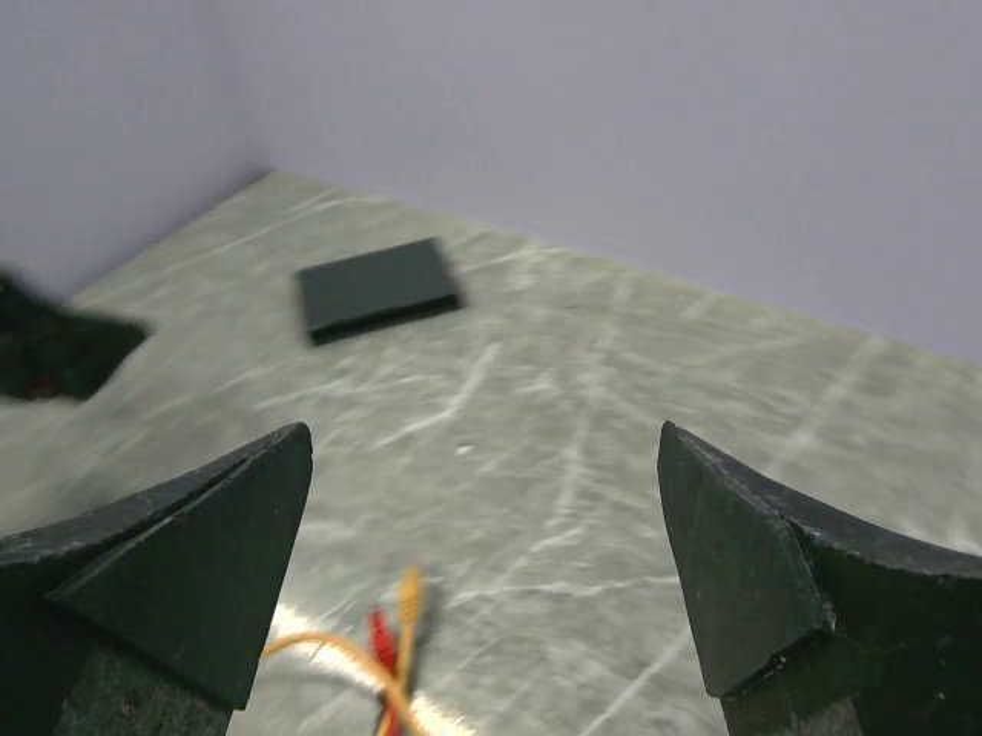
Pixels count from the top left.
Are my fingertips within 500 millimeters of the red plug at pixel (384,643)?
yep
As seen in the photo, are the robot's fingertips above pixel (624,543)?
yep
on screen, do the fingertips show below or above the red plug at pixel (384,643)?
above
